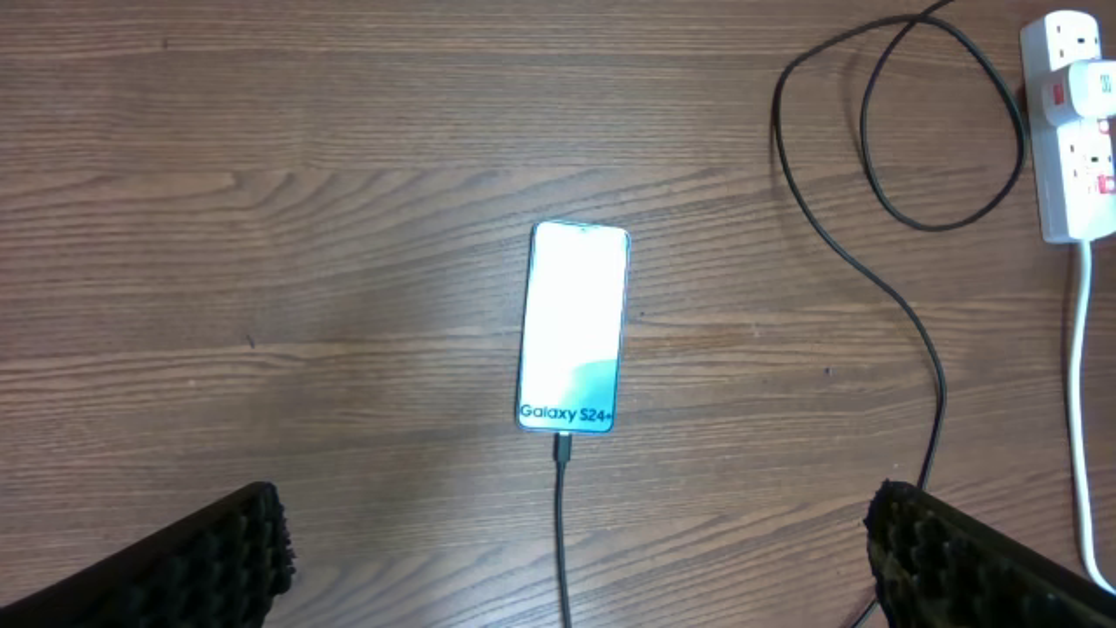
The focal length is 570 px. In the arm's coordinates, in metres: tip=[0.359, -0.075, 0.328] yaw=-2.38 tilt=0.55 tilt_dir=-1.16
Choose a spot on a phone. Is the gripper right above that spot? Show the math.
Phone: pixel (579, 252)
Going straight down, the gripper lands at: (466, 383)
Error right in the picture ≈ 0.083 m
Error up in the picture ≈ 0.100 m
Picture right, in the arm's axes = (cos(yaw), sin(yaw)) = (cos(-2.38), sin(-2.38)) = (-0.724, -0.690)
Picture up, in the arm's axes = (-sin(yaw), cos(yaw)) = (0.690, -0.724)
Move = error right × picture right + error up × picture up = 0.083 × (-0.724, -0.690) + 0.100 × (0.690, -0.724) = (0.009, -0.130) m
Goal = tip + move = (0.359, -0.075) + (0.009, -0.130) = (0.368, -0.205) m
Length of the move = √(0.009² + (-0.130)²) = 0.130 m
Lined up (within 0.02 m)? 0.130 ≥ 0.02, so no
